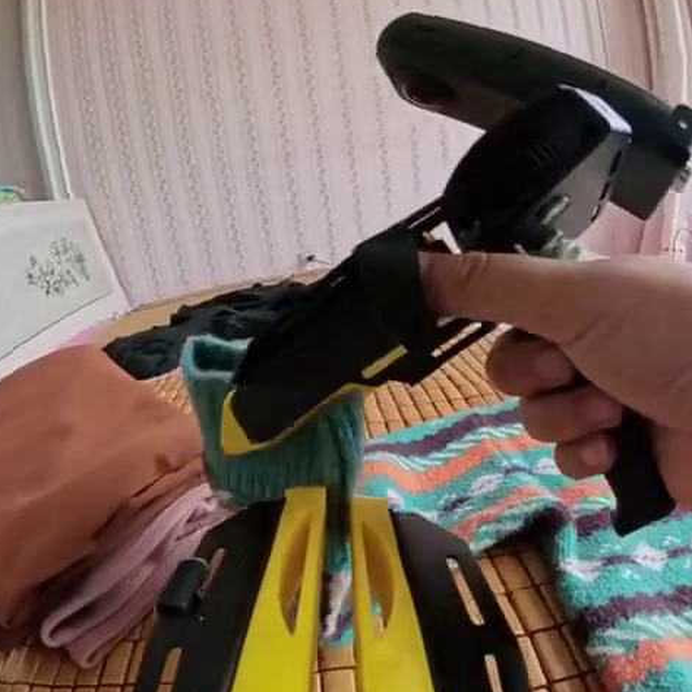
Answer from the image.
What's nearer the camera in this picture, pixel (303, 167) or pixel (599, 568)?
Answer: pixel (599, 568)
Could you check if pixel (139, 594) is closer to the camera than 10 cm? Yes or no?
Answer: no
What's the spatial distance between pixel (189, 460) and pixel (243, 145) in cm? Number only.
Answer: 182.4
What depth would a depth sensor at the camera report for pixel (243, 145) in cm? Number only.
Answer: 182.0
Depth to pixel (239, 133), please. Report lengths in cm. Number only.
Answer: 180.4
